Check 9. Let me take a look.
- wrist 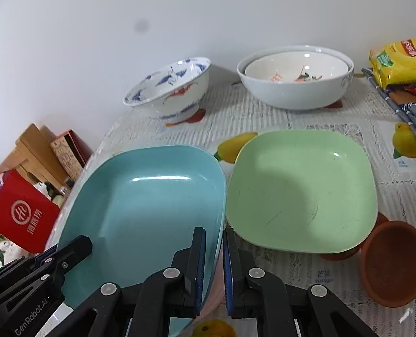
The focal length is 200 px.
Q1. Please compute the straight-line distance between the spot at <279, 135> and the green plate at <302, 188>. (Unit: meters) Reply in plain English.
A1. ~0.067 metres

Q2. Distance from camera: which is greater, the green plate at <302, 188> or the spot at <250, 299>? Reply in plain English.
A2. The green plate at <302, 188> is the farther one.

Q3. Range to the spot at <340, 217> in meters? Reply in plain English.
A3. That's 0.158 metres.

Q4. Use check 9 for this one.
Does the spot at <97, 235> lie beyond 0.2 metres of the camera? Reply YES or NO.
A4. NO

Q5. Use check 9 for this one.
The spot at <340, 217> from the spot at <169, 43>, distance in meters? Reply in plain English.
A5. Roughly 0.447 metres in a straight line.

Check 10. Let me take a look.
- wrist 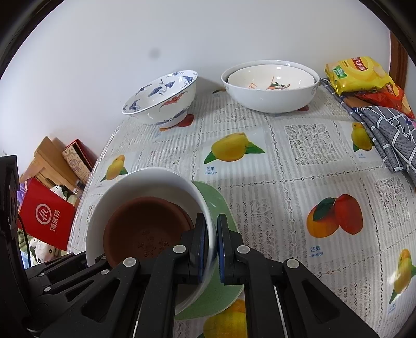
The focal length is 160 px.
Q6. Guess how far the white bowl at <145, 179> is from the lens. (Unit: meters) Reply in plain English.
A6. 0.135 metres, roughly.

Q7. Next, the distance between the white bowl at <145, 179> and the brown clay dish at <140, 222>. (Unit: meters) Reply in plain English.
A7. Just about 0.039 metres.

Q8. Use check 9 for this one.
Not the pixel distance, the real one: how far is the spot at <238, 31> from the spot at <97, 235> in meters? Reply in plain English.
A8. Straight line: 0.417 metres.

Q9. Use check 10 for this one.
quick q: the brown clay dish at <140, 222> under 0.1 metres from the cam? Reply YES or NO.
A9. NO

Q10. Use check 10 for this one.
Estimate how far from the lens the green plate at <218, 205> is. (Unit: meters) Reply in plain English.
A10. 0.159 metres from the camera.

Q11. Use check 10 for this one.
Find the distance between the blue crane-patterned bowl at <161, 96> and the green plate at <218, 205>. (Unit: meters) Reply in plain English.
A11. Roughly 0.339 metres in a straight line.

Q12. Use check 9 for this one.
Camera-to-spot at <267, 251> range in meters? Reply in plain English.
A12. Roughly 0.165 metres.

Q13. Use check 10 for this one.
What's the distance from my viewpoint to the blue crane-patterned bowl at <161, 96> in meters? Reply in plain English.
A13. Depth: 0.361 metres.

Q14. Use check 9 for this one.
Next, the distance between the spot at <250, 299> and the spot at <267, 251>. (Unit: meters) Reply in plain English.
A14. My estimate is 0.112 metres.

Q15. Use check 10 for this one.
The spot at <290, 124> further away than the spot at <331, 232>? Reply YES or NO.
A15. YES

